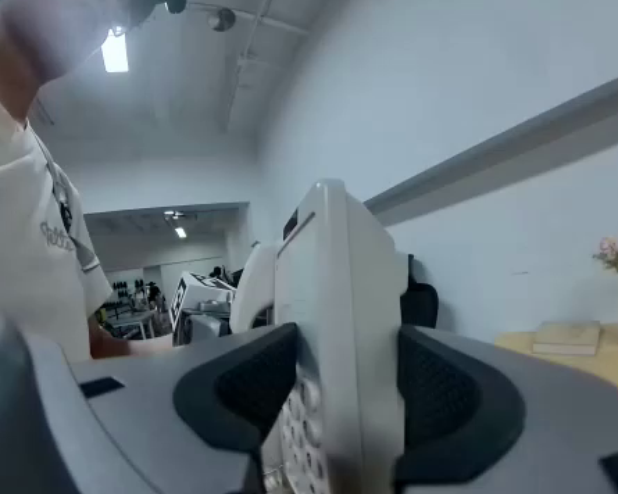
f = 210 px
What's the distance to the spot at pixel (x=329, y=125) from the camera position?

1.33 m

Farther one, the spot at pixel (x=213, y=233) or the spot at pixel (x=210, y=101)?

the spot at pixel (x=213, y=233)

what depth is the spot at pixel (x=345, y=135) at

1.19 m

